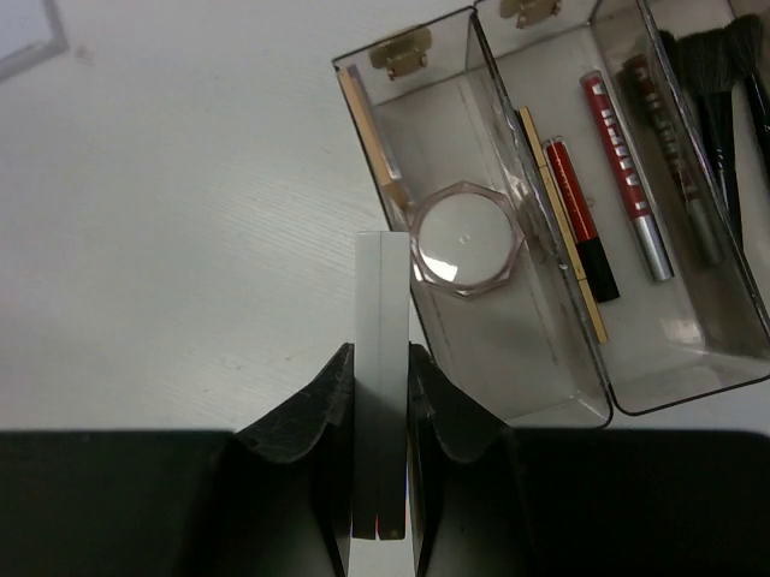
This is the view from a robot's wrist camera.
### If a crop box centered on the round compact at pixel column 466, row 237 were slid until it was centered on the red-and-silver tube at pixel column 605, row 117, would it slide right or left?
Right

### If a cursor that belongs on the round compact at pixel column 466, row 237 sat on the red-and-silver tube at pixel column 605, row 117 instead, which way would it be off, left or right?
Right

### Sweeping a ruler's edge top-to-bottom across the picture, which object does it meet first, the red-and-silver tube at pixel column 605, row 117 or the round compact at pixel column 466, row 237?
The red-and-silver tube

